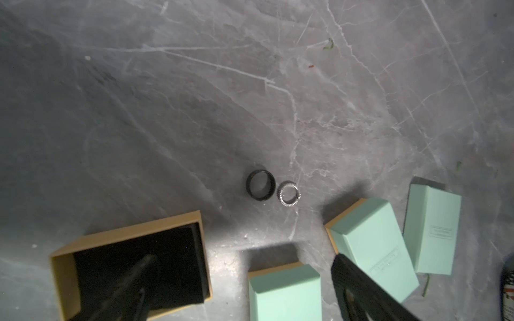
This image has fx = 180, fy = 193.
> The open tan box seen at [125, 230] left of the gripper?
Yes.
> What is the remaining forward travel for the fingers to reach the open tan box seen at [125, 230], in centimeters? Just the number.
2.2
